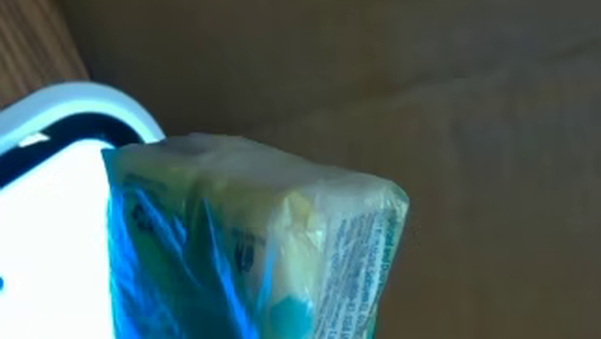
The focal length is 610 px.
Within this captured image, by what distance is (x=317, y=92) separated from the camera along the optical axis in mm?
213

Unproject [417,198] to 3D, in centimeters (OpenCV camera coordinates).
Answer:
(4.0, 1.0, 20.8)

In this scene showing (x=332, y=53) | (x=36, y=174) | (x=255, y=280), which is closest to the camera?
(x=255, y=280)

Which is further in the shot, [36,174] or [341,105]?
[341,105]

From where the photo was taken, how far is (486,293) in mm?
208

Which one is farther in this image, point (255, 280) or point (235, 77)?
point (235, 77)

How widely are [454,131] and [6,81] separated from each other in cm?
16.2

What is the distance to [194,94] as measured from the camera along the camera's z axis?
9.38 inches

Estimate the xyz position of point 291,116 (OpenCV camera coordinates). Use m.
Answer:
(-0.003, -0.019, 0.221)

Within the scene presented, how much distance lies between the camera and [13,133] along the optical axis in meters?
0.131

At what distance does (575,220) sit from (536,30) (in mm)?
59

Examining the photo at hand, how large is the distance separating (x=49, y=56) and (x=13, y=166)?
0.120 m

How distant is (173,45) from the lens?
0.772ft

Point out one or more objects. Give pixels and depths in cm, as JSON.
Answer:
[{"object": "blue-green plastic-wrapped packet", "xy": [248, 278], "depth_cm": 8.6}]

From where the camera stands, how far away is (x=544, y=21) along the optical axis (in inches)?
6.70

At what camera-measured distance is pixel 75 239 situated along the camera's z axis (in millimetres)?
148

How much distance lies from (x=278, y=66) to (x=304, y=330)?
0.480 feet

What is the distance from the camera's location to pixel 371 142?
8.25 inches
